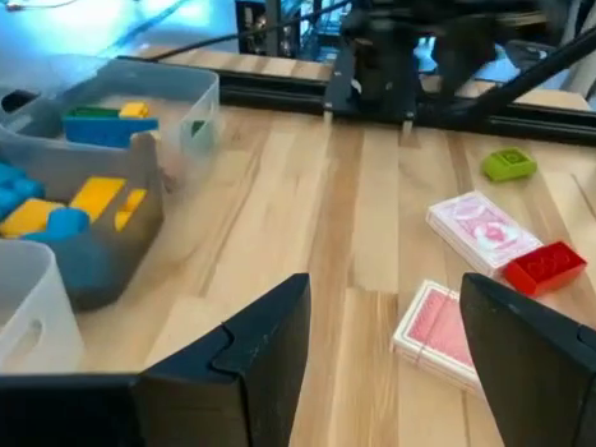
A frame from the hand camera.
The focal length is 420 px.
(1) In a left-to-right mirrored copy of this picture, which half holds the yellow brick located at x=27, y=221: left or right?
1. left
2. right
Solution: 2.
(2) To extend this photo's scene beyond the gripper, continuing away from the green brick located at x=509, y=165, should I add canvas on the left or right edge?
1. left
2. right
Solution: 1.
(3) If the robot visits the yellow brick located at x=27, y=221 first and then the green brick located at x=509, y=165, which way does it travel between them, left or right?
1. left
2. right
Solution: 2.
